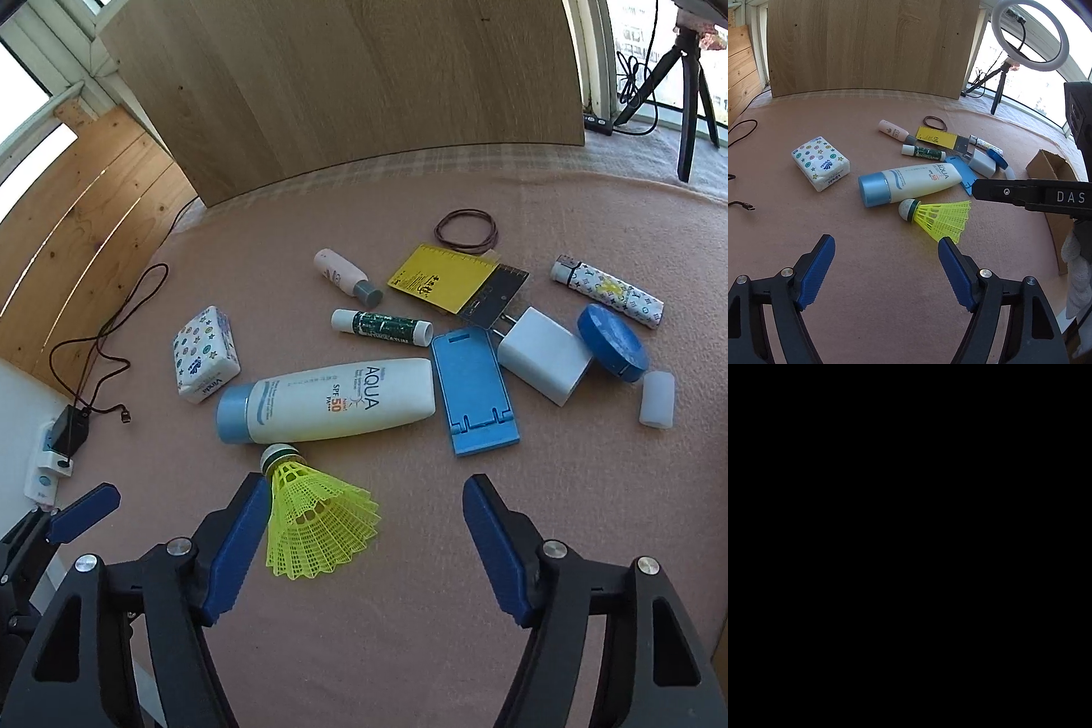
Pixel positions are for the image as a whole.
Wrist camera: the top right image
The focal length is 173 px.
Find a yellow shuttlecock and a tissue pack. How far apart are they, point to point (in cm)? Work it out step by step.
Yellow shuttlecock: at (938, 217), depth ≈ 17.6 cm
Tissue pack: at (820, 166), depth ≈ 20.2 cm
Difference in the image plane ≈ 14.9 cm
Depth difference = 20.2 - 17.6 = 2.6 cm
Total distance = √(difference in the image plane² + depth difference²) = √(14.9² + 2.6²) = 15.1 cm
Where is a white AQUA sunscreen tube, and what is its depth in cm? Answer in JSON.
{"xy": [908, 182], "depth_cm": 20.4}
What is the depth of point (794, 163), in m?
0.237
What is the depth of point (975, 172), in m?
0.266
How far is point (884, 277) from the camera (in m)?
0.166
